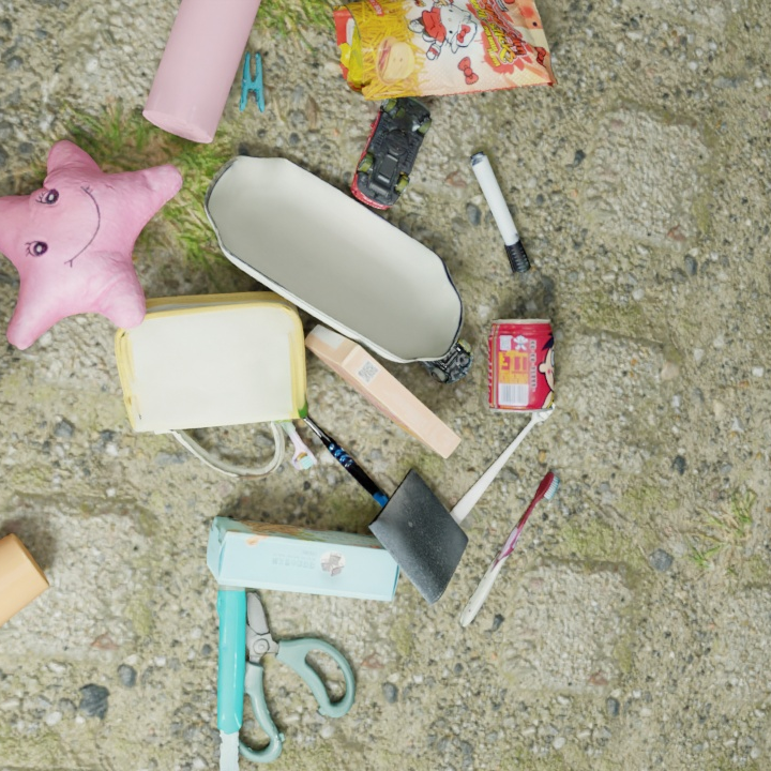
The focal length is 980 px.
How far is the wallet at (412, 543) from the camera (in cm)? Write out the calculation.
Edge pixels: (411, 469), (434, 602)
Real span ≈ 13.1 cm
Span in the image = sqrt((434 - 411)^2 + (602 - 469)^2) = 135 px
Distance from the camera = focal length * real span / span in the image = 980 * 13.1 / 135 = 95.1 cm
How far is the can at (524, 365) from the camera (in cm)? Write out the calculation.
Edge pixels: (520, 319), (520, 411)
Real span ≈ 9.3 cm
Span in the image = 411 - 319 = 92 px
Distance from the camera = focal length * real span / span in the image = 980 * 9.3 / 92 = 99.1 cm
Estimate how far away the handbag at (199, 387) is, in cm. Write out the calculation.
Edge pixels: (120, 384), (307, 384)
Real span ≈ 17.2 cm
Span in the image = 307 - 120 = 187 px
Distance from the camera = focal length * real span / span in the image = 980 * 17.2 / 187 = 90.1 cm
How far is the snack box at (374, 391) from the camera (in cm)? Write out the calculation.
Edge pixels: (312, 328), (453, 451)
Real span ≈ 17.6 cm
Span in the image = sqrt((453 - 312)^2 + (451 - 328)^2) = 187 px
Distance from the camera = focal length * real span / span in the image = 980 * 17.6 / 187 = 92.2 cm
